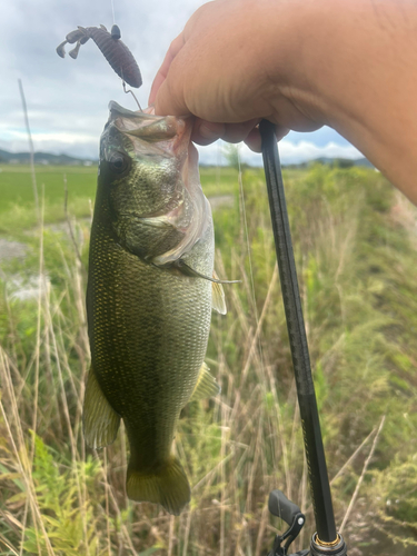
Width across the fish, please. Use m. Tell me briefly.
0.115 metres
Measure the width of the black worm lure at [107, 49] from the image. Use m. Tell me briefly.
0.022 metres wide.
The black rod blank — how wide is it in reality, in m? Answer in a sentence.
I'd say 0.013 metres.
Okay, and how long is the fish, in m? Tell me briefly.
Best guess, 0.329 metres.
